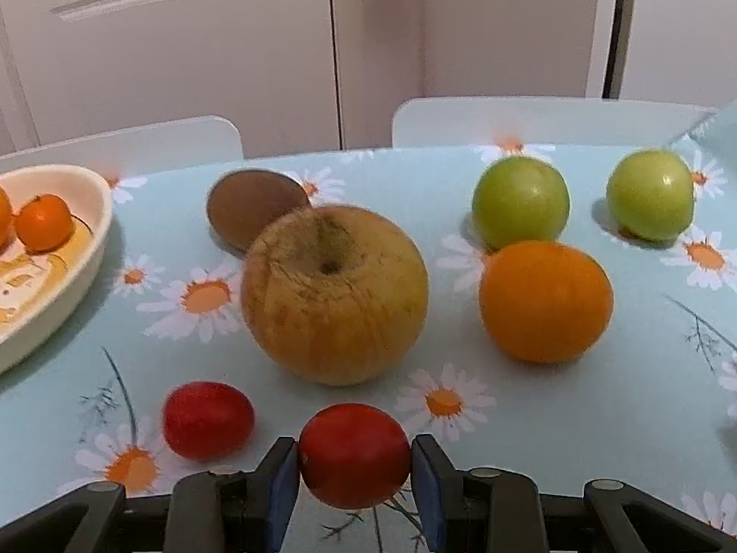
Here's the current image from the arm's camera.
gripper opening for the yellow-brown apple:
70 mm.
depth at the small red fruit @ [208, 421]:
197 mm.
